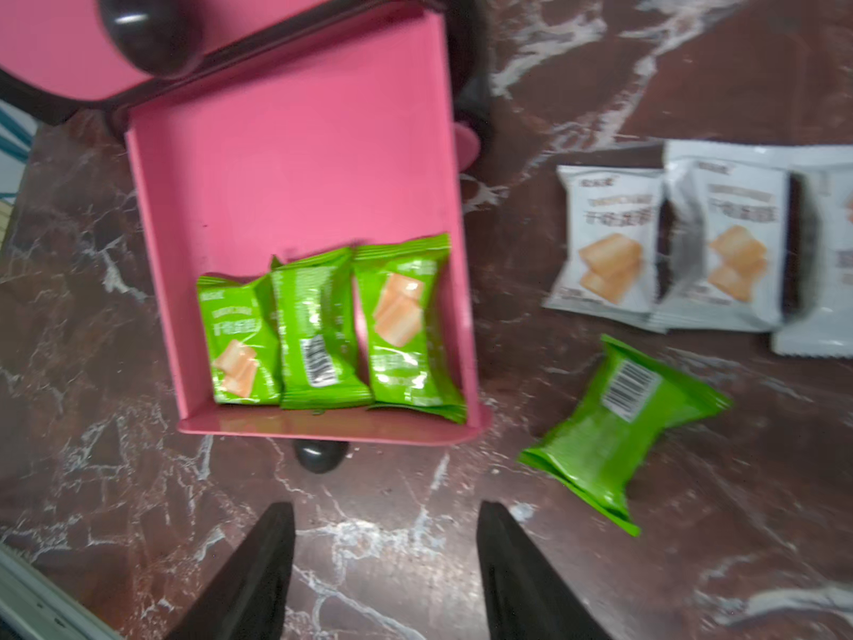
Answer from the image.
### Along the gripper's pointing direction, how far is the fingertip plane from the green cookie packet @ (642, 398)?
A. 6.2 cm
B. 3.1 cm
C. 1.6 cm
A

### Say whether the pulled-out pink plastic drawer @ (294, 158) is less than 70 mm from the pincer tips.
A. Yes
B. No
B

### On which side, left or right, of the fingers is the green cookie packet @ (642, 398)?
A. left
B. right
B

